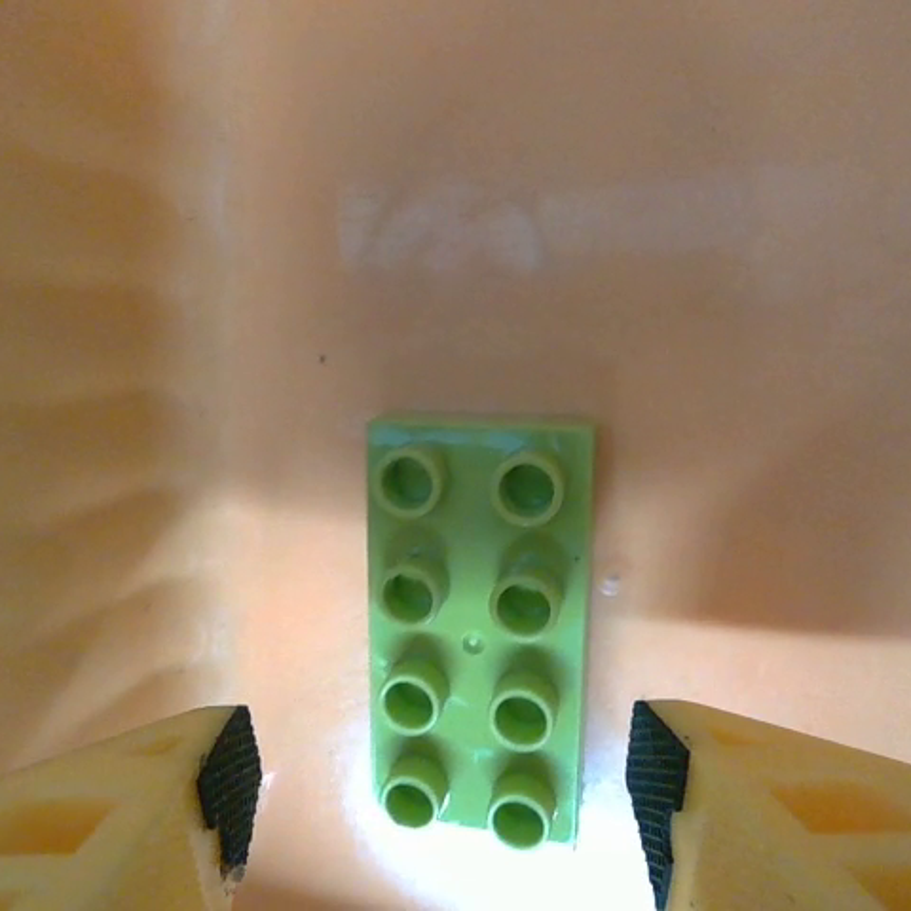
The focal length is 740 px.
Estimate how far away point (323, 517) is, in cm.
11.9
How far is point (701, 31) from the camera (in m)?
0.094
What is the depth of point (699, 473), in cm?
10.5
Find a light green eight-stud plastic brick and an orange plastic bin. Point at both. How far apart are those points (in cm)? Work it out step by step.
Light green eight-stud plastic brick: pixel (481, 631), depth ≈ 10.6 cm
Orange plastic bin: pixel (12, 285), depth ≈ 8.9 cm
Offset in the image plane ≈ 7.3 cm
Depth offset = 10.6 - 8.9 = 1.7 cm
Distance = √(offset in the image plane² + depth offset²) = √(7.3² + 1.7²) = 7.5 cm
